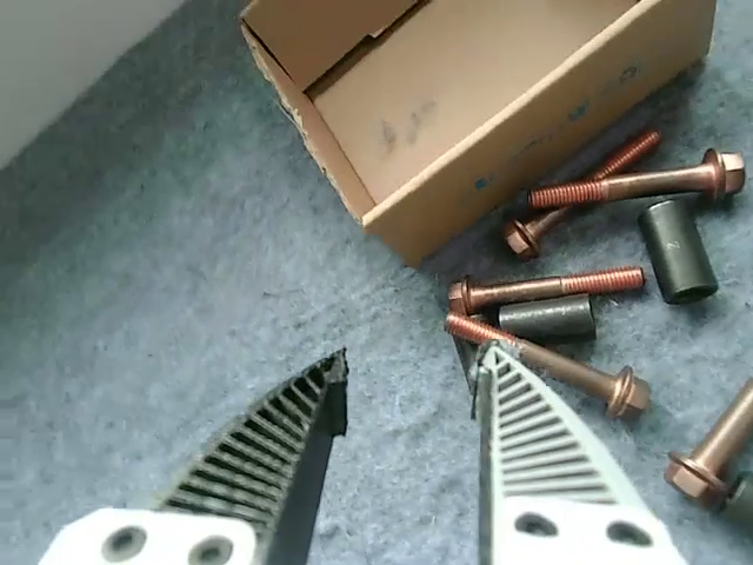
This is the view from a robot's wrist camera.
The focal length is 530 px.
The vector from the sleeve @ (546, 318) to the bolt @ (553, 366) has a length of 0.018 meters.
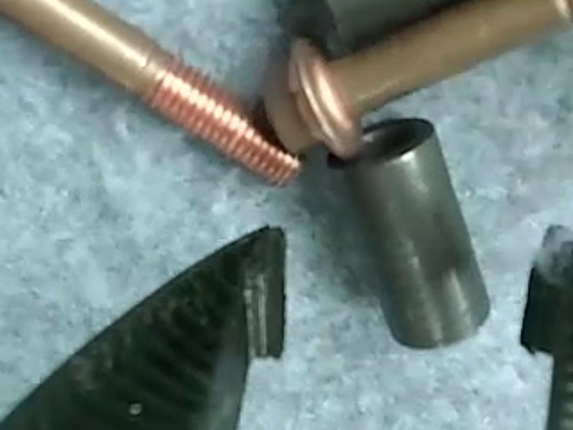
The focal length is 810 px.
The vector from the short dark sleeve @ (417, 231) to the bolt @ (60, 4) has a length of 0.063 meters.
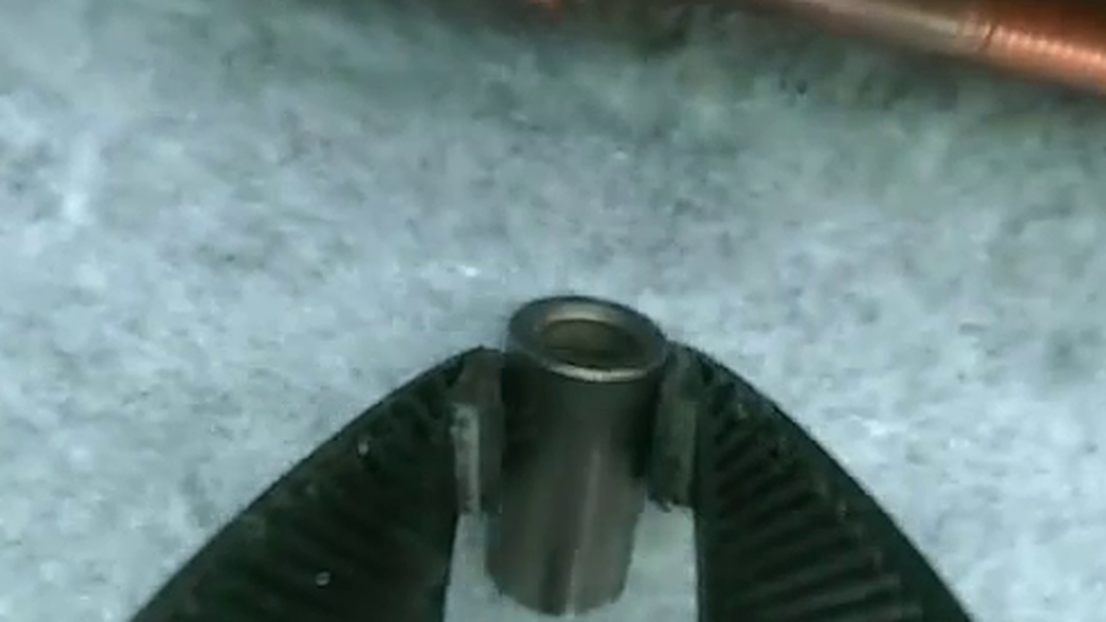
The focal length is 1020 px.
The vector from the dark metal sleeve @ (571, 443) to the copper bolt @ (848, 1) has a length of 0.054 meters.
